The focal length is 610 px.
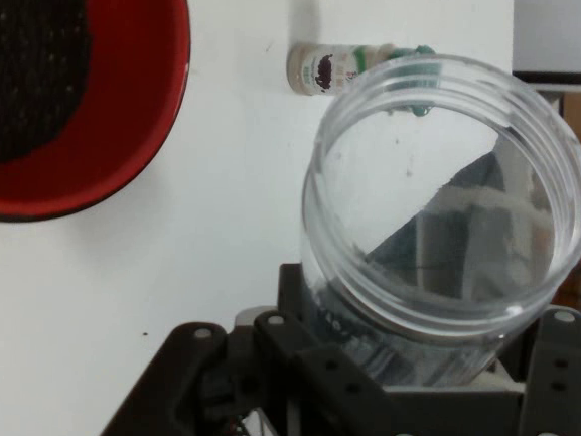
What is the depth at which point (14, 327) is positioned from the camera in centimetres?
30.9

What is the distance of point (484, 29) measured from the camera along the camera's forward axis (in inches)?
27.42

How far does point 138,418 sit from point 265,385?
0.124ft

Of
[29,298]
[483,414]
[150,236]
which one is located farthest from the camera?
[150,236]

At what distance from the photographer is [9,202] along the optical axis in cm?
23.2

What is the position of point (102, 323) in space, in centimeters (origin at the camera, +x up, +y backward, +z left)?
(-6.1, -35.0, 10.7)

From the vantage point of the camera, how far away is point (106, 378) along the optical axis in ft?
1.175

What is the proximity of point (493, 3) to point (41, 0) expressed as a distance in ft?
1.887

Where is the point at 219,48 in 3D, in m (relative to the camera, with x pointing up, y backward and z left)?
(0.107, -0.386, 0.045)

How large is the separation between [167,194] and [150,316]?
0.249 ft

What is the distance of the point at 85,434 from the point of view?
1.158ft

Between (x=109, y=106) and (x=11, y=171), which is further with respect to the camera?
(x=109, y=106)

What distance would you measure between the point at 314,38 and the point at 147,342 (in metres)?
0.251

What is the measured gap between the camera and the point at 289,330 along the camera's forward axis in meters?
0.138

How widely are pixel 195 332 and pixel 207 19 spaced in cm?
27.9

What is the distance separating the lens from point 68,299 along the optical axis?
1.085 ft

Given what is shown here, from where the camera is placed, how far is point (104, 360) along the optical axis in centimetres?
35.6

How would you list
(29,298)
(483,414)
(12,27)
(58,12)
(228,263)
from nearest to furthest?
(483,414) → (12,27) → (58,12) → (29,298) → (228,263)

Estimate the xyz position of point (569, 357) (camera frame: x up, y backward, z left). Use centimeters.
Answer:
(-2.8, -12.3, -5.6)

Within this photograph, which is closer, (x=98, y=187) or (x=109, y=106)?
(x=98, y=187)

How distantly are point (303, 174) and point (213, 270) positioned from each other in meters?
0.111

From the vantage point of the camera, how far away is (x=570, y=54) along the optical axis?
1.010 m

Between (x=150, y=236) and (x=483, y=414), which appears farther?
(x=150, y=236)
